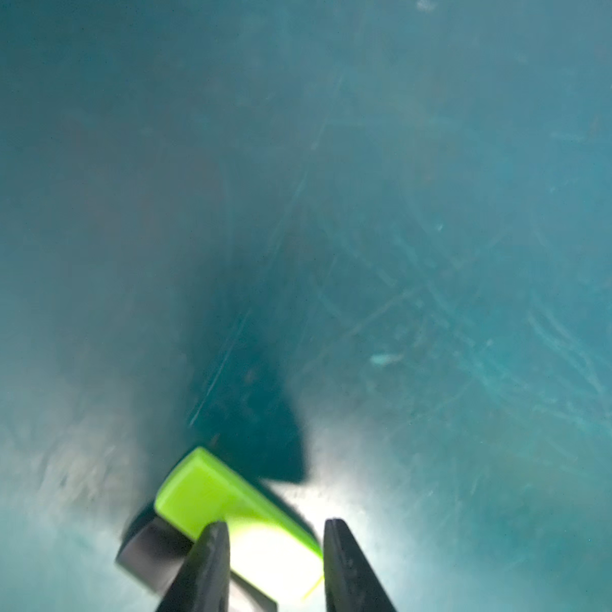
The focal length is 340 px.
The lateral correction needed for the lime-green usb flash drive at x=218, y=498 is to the left.
